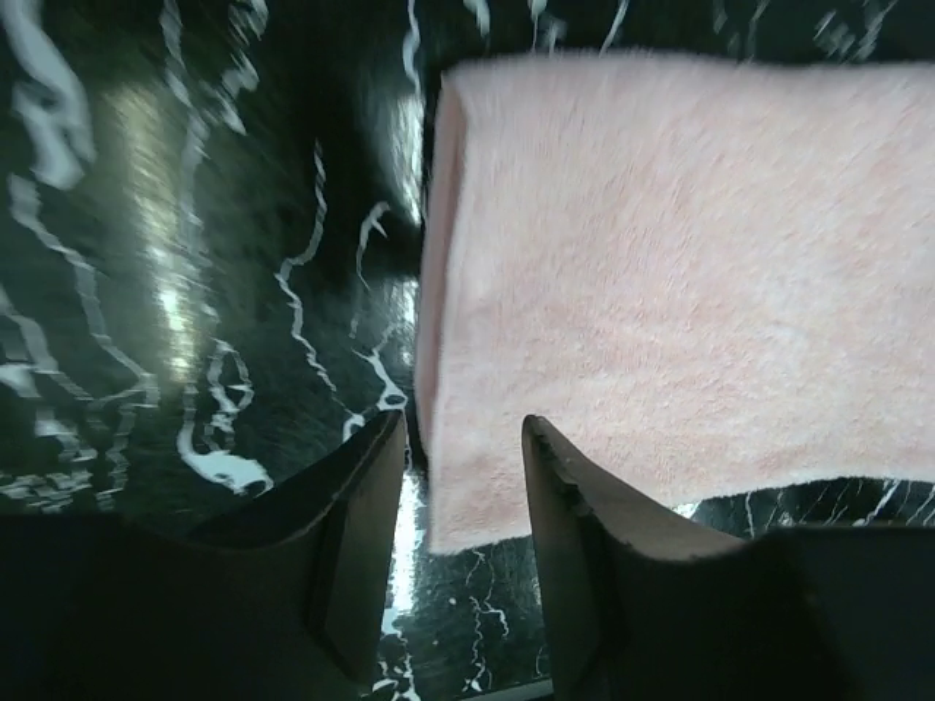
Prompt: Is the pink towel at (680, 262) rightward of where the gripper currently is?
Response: yes

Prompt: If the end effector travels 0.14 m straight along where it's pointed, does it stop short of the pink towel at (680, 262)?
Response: no

